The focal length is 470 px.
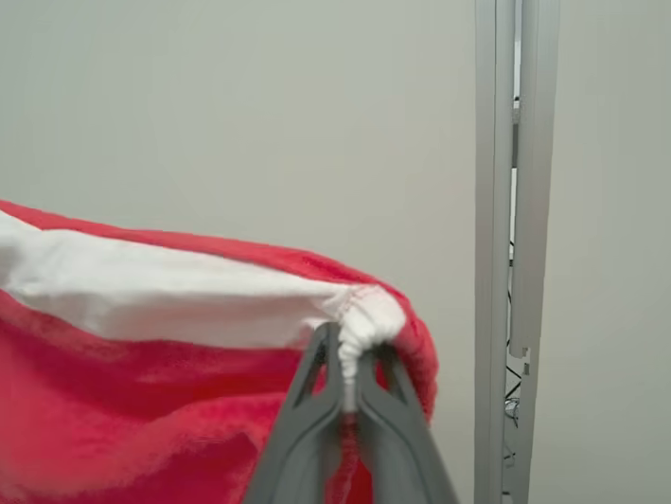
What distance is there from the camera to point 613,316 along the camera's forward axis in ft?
1.445

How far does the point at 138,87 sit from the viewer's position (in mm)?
612

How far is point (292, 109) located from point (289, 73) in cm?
3.9

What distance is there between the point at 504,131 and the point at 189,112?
376 millimetres

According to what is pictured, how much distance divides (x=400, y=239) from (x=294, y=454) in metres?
0.472

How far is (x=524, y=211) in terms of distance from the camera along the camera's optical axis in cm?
45.0

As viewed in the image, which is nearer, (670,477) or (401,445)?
(401,445)

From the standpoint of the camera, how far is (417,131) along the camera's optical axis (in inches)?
19.39

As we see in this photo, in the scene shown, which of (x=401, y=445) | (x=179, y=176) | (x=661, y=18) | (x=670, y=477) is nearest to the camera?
(x=401, y=445)

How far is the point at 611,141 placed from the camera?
0.415m

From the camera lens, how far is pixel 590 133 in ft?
1.377

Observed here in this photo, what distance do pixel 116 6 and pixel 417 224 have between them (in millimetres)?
456

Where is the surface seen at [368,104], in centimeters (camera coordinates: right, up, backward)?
(3.5, 15.8, -51.5)

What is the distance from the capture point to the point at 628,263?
0.425 m

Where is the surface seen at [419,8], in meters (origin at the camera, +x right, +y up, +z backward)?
(0.081, 0.236, -0.467)

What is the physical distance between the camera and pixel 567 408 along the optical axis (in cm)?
48.5

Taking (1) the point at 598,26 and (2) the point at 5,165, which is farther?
(2) the point at 5,165

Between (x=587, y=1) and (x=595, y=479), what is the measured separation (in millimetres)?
490

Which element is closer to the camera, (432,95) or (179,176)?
(432,95)

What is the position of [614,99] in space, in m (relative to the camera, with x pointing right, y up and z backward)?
(0.243, 0.133, -0.409)

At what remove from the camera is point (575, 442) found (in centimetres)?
49.7

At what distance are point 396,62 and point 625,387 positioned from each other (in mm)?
407

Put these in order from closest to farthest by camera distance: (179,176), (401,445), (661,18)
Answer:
(401,445) < (661,18) < (179,176)
